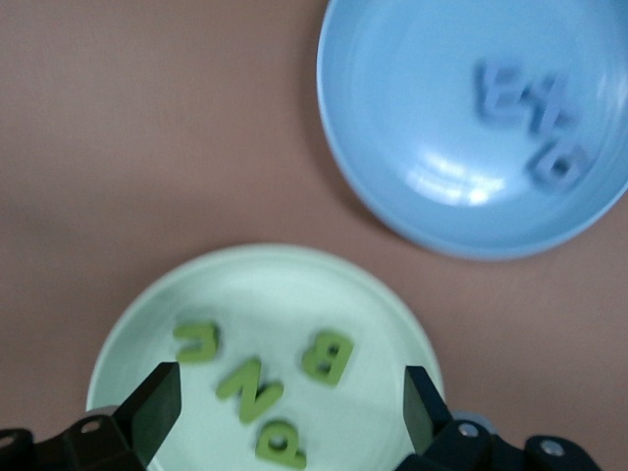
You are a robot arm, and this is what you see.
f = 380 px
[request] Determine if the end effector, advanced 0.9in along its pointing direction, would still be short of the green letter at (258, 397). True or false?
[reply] True
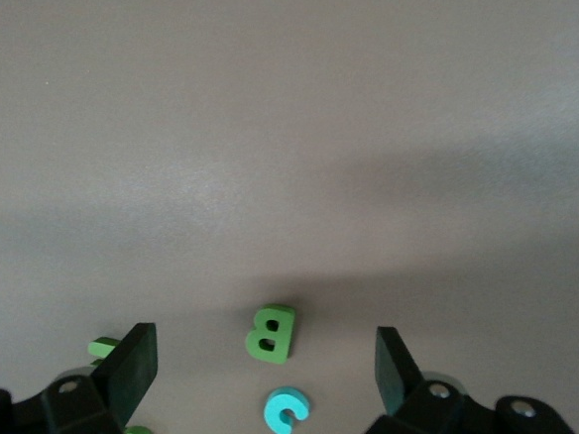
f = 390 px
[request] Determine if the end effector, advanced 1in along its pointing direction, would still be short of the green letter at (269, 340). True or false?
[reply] True
